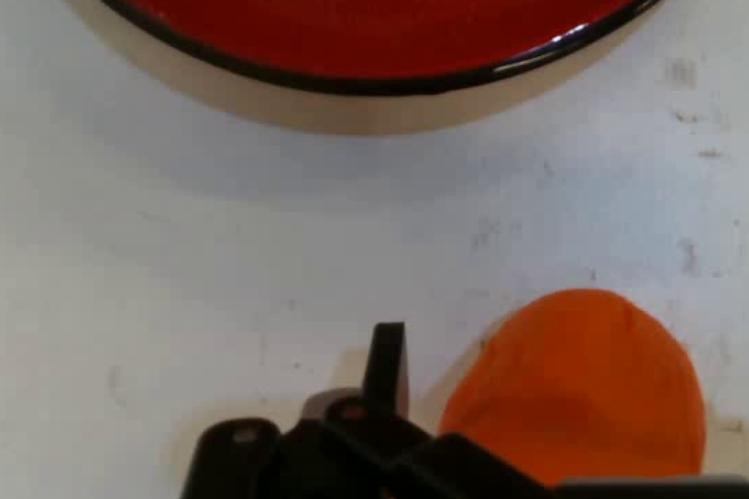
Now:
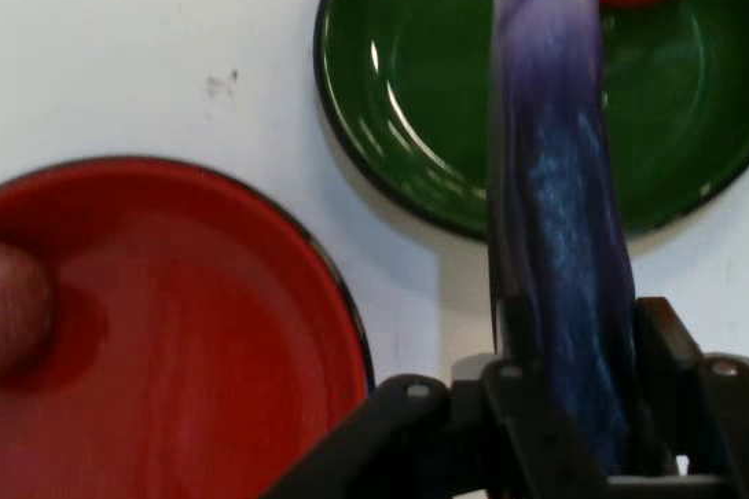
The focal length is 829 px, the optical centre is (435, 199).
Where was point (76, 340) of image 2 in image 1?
out of view
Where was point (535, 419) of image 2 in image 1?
on the gripper
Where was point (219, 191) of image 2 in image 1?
out of view
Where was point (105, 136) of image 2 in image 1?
out of view
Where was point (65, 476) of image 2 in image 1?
out of view
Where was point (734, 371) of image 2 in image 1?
on the gripper
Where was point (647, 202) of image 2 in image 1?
out of view
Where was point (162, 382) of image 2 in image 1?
out of view
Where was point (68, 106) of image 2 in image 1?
out of view
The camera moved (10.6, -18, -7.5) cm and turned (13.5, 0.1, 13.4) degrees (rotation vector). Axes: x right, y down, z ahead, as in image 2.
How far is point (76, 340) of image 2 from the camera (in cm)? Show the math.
Same point in image 1: out of view, so can't triangulate
Depth ~ 39.3 cm
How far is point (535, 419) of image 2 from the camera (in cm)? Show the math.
Same point in image 1: it moves with the camera, so can't triangulate
Depth ~ 11.6 cm
